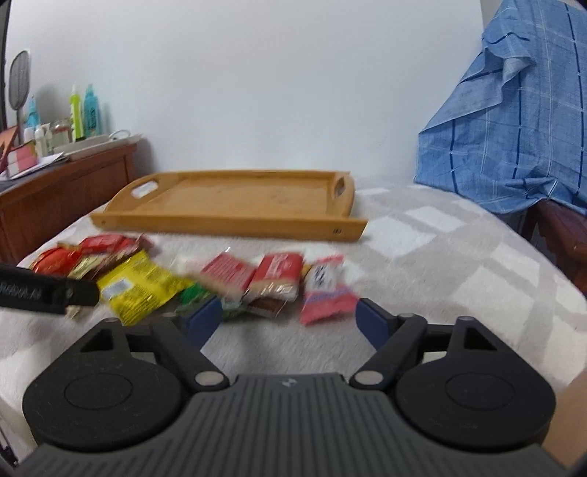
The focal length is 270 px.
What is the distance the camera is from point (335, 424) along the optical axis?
0.043 m

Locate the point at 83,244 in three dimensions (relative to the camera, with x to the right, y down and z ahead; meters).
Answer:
(-0.268, 0.013, 0.280)

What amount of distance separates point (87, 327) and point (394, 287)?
10.88 inches

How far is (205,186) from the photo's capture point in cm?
49.4

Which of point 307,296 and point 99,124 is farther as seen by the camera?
point 99,124

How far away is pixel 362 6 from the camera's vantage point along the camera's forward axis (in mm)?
527

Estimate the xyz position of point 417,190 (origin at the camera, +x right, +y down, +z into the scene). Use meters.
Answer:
(0.272, -0.095, 0.540)

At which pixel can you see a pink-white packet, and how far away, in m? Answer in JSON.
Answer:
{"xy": [326, 289], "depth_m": 0.200}

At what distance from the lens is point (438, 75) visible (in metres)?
0.586

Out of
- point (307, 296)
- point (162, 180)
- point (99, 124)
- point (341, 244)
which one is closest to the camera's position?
point (307, 296)

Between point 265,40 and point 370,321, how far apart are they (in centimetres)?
74.8

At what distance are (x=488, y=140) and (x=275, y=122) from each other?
601 millimetres

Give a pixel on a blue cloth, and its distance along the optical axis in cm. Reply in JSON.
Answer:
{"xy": [514, 128], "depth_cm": 50.4}

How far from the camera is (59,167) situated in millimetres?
416

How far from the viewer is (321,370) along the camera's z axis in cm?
16.4

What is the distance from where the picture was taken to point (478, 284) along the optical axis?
0.752 ft

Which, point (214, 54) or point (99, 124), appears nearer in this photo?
point (214, 54)

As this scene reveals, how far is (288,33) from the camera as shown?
23.13 inches

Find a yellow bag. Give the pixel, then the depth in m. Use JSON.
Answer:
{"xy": [139, 284], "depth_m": 0.212}

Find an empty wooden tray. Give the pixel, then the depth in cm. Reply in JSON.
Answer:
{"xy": [235, 198], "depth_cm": 42.0}

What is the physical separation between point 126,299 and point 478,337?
0.233m
